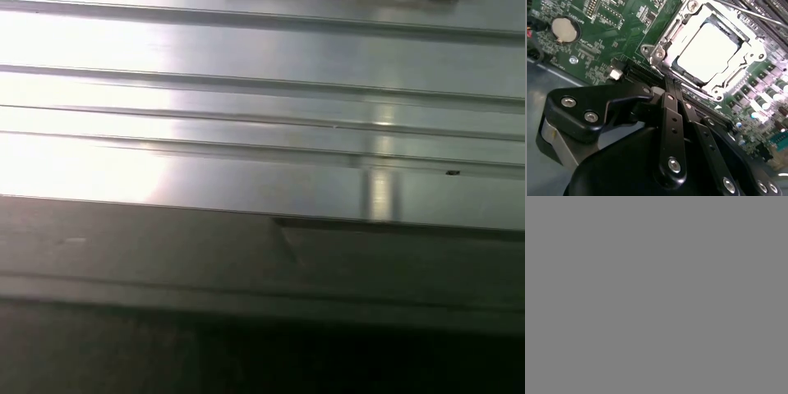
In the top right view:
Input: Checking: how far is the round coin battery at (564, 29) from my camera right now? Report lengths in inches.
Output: 5.3 in
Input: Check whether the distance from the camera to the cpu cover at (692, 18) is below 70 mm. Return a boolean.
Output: False
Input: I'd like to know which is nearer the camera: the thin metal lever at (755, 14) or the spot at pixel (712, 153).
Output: The spot at pixel (712, 153)
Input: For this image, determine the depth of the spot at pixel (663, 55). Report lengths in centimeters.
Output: 14.5 cm
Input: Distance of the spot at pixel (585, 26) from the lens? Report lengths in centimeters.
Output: 13.8 cm
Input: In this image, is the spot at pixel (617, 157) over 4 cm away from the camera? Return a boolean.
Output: True
